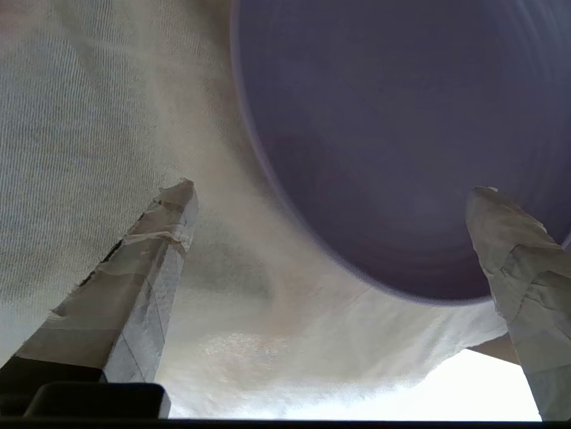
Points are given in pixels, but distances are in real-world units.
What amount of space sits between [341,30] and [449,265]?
11.5cm

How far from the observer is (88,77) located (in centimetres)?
13.1

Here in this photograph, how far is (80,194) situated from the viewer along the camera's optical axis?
0.137 metres

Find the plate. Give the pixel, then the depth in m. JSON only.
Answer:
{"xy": [420, 148], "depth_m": 0.180}

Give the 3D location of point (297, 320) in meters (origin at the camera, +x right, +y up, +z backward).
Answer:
(0.006, -0.050, -0.182)

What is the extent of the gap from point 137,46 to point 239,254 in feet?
0.274

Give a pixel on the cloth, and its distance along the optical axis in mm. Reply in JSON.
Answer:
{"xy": [68, 120], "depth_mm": 131}

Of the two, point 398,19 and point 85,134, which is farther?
point 398,19

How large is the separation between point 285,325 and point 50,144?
120 millimetres

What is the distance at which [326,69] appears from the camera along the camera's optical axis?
0.160 metres

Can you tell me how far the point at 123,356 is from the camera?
75mm

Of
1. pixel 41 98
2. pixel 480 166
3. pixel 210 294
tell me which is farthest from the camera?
pixel 480 166

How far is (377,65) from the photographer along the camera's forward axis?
0.551 feet

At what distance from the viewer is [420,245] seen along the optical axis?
7.04 inches

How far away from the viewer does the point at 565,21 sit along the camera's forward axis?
20.2cm

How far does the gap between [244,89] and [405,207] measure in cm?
9.0

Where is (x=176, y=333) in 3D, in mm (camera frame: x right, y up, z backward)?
(-48, -53, -172)

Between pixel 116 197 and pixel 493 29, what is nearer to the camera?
pixel 116 197

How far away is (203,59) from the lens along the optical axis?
0.141m
